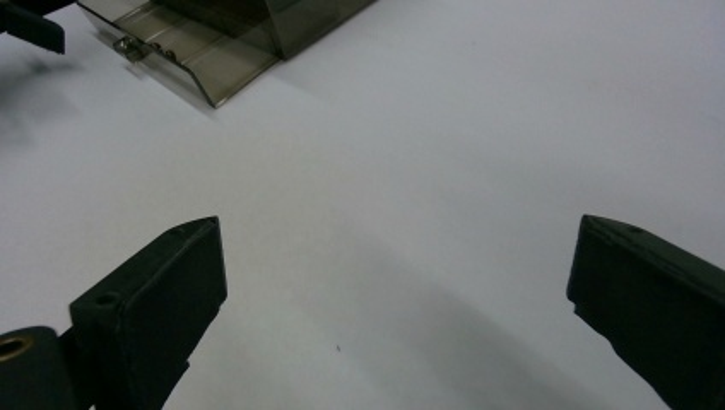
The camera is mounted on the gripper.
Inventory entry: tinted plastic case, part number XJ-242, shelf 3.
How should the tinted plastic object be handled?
Grip it gently by a solid edge so the thin plastic doesn't crack or scratch.

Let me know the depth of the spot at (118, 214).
8.2in

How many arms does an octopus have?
Eight arms.

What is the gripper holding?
Nothing, its jaws are empty.

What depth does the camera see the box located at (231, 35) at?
12.4in

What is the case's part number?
The part number is XJ-242.

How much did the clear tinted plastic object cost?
Can't tell from the photo.

